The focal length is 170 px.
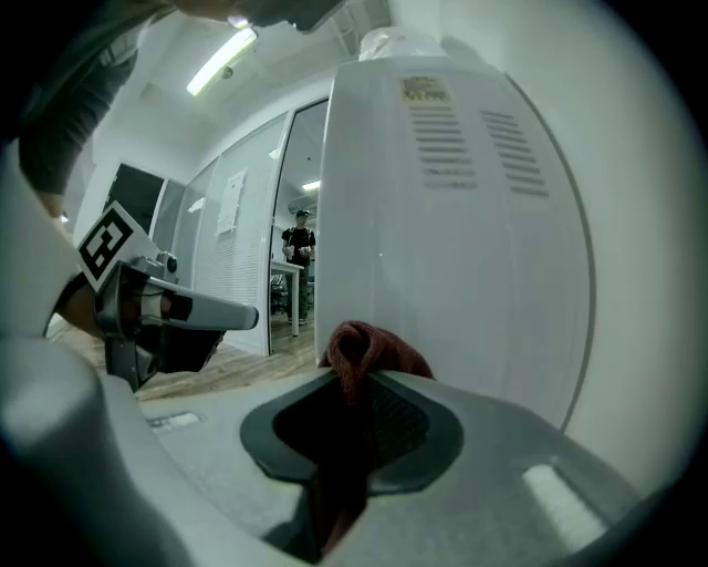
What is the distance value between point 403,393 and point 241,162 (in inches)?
90.66

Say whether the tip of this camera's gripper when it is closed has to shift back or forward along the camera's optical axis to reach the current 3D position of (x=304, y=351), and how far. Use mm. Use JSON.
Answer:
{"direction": "forward", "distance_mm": 1178}

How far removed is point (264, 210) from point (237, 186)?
66.1cm

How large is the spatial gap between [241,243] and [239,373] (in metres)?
1.027

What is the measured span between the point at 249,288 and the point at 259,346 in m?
0.452

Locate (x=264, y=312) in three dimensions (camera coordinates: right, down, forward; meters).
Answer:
(-0.667, 0.202, 1.127)

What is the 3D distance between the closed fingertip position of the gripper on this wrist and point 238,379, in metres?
1.020

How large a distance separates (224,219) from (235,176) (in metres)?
0.512

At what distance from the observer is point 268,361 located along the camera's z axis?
1.031 metres

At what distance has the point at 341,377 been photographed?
9.1 cm

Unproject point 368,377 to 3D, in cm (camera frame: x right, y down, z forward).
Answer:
(0.7, 5.3, 8.9)

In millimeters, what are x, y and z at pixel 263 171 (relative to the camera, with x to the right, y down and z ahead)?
(-832, -1030, 1223)

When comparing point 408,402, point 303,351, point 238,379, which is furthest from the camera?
point 303,351

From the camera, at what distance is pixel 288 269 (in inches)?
64.29

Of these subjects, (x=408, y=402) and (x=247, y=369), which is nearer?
(x=408, y=402)

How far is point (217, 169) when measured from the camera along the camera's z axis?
1.583m

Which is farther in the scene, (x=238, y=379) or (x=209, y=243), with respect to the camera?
(x=209, y=243)

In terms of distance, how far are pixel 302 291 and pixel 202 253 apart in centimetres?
129.0

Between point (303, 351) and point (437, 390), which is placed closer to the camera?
point (437, 390)

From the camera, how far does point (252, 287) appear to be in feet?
3.823

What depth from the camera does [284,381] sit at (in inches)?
3.06

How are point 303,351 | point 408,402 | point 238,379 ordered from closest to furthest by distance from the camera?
point 408,402 → point 238,379 → point 303,351

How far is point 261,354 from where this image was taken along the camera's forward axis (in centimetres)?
112.0

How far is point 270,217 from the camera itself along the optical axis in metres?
1.141

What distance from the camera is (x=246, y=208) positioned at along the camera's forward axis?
4.121 feet

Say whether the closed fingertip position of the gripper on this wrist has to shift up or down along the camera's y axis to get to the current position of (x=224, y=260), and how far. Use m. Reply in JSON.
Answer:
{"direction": "up", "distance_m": 0.283}

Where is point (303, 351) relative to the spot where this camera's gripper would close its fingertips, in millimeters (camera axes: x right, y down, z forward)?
(-423, 491, 1178)
